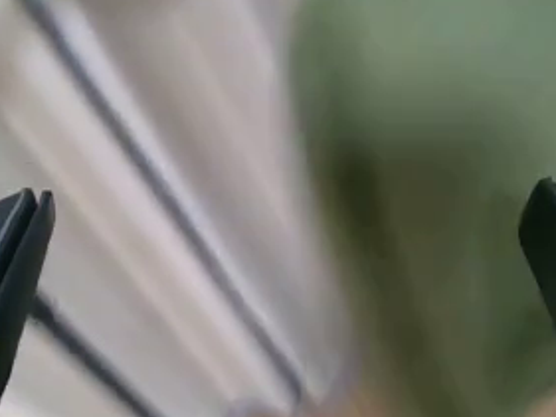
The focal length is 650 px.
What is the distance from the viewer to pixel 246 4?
27.04 inches

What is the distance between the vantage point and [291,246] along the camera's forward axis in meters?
0.990

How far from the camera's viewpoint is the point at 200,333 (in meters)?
1.037

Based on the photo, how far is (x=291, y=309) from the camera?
40.98 inches

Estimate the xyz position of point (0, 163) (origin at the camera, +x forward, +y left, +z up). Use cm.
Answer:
(76.1, 33.7, 5.6)

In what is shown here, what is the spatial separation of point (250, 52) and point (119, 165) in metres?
0.203

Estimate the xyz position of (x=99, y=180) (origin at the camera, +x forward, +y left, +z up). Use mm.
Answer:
(801, 226, 35)

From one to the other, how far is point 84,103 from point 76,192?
7.15 inches

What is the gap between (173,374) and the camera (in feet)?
3.587

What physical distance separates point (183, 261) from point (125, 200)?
0.125 meters

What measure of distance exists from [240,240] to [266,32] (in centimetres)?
30.8

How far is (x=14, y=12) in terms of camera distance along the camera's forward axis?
615mm

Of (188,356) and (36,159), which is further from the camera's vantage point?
(188,356)

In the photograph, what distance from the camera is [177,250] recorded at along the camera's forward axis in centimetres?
86.3

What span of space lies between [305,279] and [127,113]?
1.524ft

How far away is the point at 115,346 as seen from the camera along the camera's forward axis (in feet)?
3.196

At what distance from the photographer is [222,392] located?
1215mm

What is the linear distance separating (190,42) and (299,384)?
67.3 cm

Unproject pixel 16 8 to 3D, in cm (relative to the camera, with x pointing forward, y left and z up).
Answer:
(61.2, 25.4, 19.4)
